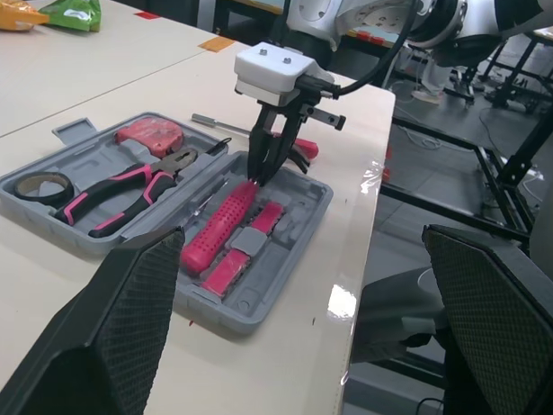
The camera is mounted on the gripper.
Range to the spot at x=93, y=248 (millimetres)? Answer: approx. 258 mm
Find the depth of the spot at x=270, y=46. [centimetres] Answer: approx. 28.6 cm
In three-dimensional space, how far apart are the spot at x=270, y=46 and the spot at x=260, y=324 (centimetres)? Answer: approx. 21.7 cm
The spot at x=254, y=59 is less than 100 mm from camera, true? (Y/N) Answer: N
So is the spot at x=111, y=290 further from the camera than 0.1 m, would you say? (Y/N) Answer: N
